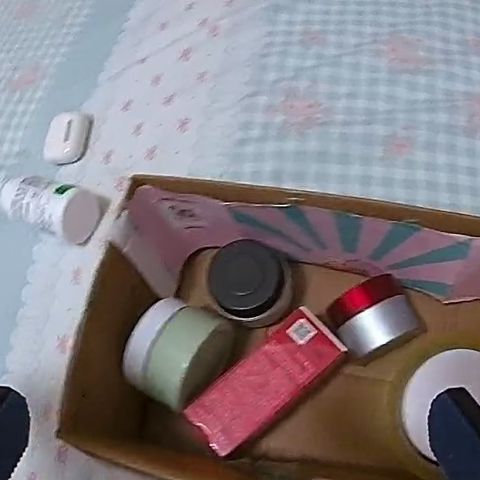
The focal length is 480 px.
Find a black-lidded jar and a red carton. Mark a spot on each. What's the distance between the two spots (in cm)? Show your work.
Black-lidded jar: at (248, 274), depth ~ 30.4 cm
Red carton: at (267, 379), depth ~ 28.1 cm
Gap across the image ~ 6.3 cm
Depth gap = 30.4 - 28.1 = 2.3 cm
Total distance = sqrt(gap across the image**2 + depth gap**2) = sqrt(6.3**2 + 2.3**2) = 6.7 cm
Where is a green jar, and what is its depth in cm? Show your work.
Location: (182, 348)
Edges: (148, 395), (203, 309)
Size in the image = sqrt((203 - 148)**2 + (395 - 309)**2) = 102 px
Actual size ~ 6.4 cm
Distance from the camera = focal length * actual size / size in the image = 480 * 6.4 / 102 = 30.1 cm
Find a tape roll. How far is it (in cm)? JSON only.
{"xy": [471, 370], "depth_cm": 23.8}
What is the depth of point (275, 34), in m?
0.439
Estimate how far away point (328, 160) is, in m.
0.372
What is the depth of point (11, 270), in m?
0.414
